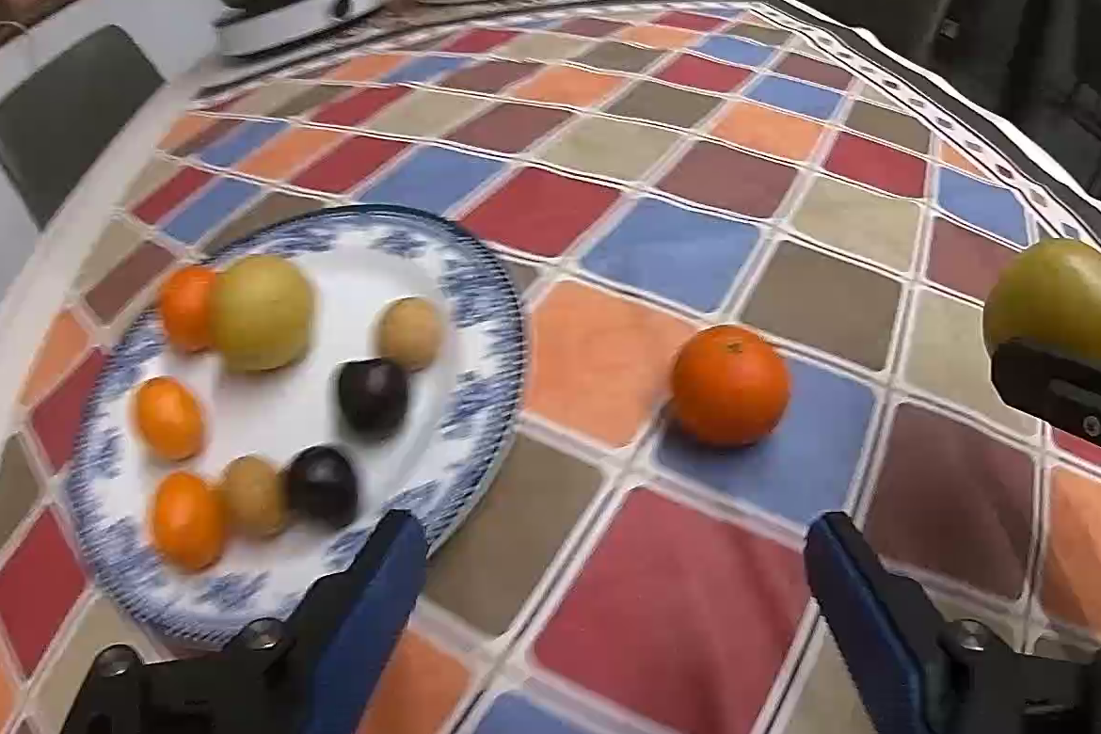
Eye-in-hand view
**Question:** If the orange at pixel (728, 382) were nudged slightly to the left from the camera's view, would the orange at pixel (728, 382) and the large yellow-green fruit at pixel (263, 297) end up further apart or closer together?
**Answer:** Closer together.

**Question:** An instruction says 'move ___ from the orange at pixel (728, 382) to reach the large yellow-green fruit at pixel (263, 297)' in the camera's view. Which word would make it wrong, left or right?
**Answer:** Right.

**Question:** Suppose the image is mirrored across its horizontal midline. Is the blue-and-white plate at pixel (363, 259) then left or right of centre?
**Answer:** Left.

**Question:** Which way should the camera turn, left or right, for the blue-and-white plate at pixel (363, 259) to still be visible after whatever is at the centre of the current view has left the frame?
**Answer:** Left.

